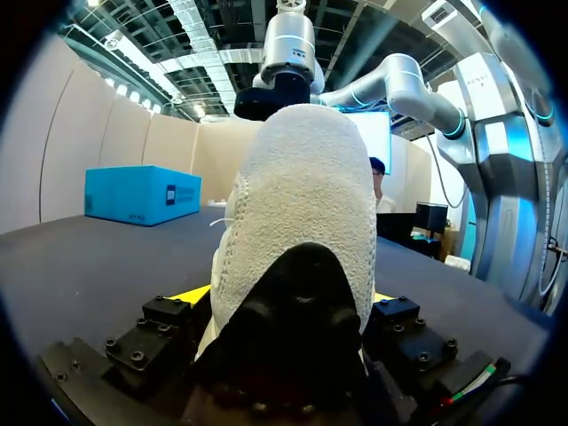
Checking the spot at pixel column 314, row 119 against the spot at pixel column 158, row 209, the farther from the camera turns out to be the spot at pixel column 158, row 209.
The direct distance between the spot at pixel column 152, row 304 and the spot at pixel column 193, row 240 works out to 0.27 m.
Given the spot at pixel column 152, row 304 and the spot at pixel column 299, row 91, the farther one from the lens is the spot at pixel column 299, row 91.
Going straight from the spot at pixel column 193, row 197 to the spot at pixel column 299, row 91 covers 0.54 m.
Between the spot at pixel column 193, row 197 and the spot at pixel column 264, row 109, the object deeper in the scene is the spot at pixel column 193, row 197.
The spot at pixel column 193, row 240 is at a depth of 0.31 m.
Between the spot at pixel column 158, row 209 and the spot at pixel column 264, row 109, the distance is 0.34 m.
